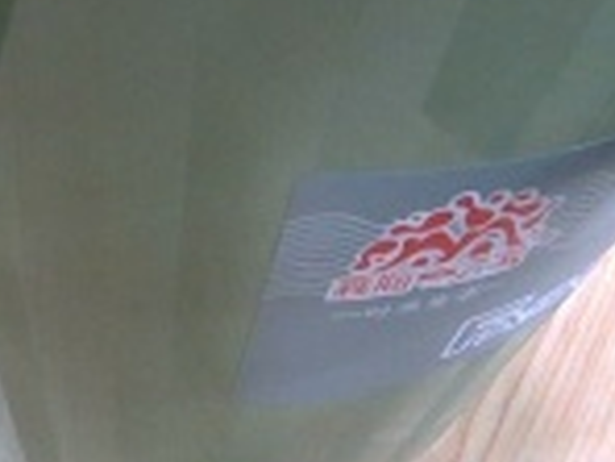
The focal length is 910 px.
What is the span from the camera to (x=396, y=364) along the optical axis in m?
0.144

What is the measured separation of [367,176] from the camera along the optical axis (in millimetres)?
104

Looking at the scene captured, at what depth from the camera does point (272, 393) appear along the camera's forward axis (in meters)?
0.142

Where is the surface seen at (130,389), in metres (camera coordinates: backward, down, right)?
(-0.140, 0.024, -0.028)

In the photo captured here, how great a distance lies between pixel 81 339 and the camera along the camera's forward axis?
0.130 metres

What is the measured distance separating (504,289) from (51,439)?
0.275ft

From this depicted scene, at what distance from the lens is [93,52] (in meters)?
0.088

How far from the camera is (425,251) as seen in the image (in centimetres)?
11.8

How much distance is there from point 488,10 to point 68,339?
0.077m

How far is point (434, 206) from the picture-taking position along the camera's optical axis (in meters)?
0.111

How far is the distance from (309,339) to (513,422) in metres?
0.103

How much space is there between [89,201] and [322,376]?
0.051m

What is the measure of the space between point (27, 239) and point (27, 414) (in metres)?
0.052

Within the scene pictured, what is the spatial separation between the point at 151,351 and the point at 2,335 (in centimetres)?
2.4

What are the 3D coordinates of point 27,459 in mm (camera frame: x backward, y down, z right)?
(-169, 43, -53)

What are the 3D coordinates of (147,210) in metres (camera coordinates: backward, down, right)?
(-0.106, -0.003, -0.019)

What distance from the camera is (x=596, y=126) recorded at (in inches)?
3.59

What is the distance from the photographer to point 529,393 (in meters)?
0.225
